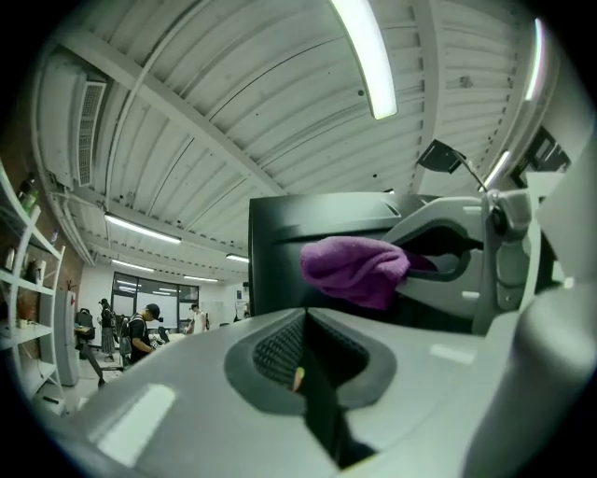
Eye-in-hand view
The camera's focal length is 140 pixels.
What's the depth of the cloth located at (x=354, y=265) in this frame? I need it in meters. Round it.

0.12 m

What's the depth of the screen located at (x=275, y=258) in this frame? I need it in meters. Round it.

0.19 m

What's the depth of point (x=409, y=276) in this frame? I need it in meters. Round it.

0.10 m

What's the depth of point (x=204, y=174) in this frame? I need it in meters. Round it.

1.36 m

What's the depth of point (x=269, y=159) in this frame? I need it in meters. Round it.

1.39 m

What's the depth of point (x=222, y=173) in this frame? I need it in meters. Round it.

1.41 m

